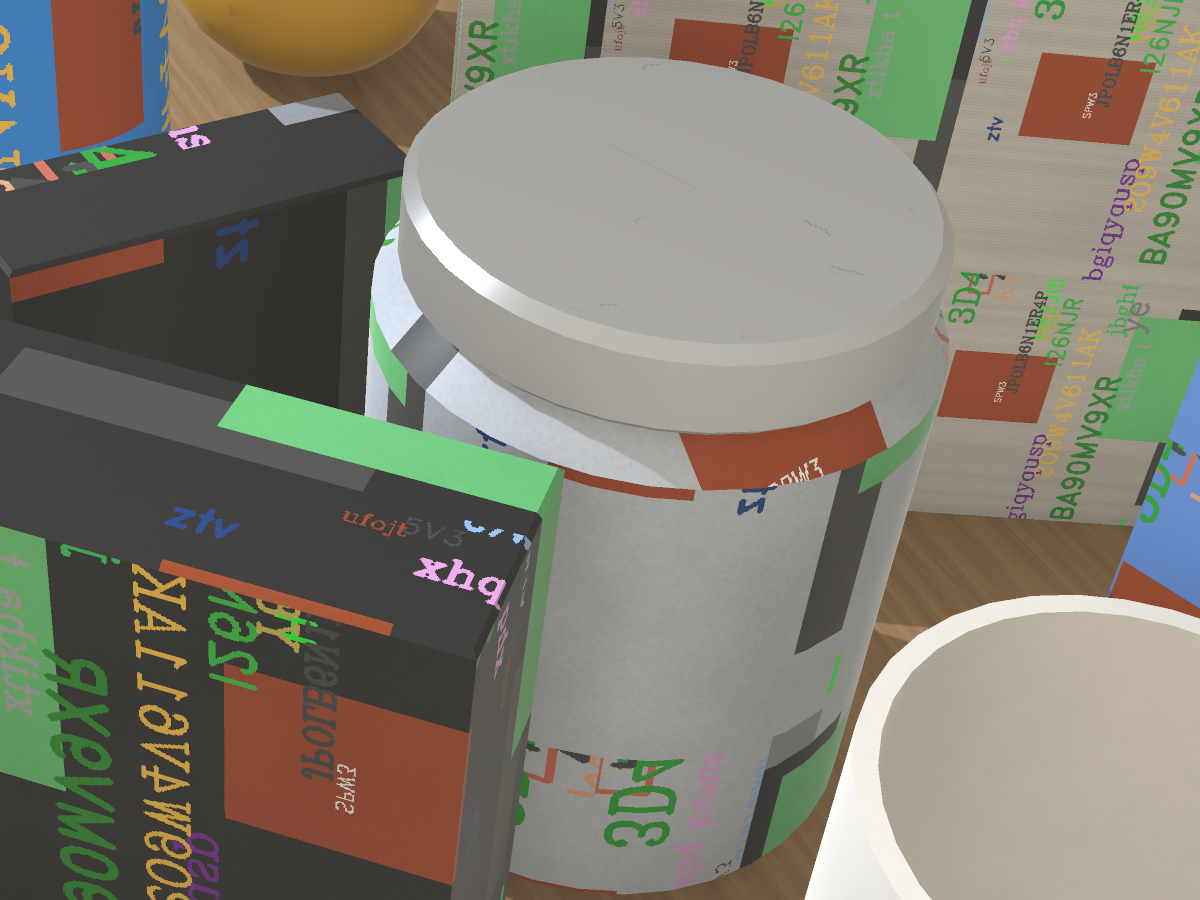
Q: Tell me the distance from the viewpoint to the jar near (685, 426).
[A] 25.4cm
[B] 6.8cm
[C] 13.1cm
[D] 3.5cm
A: [A] 25.4cm
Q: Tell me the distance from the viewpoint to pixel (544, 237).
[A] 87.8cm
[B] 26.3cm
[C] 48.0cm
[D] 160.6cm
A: [B] 26.3cm
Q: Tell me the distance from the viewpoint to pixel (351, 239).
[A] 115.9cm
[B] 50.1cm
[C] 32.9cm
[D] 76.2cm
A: [C] 32.9cm
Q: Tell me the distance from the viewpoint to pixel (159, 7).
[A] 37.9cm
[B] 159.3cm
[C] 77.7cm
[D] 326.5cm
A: [A] 37.9cm
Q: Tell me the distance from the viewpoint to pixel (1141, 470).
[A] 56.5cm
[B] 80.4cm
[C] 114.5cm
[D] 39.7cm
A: [D] 39.7cm
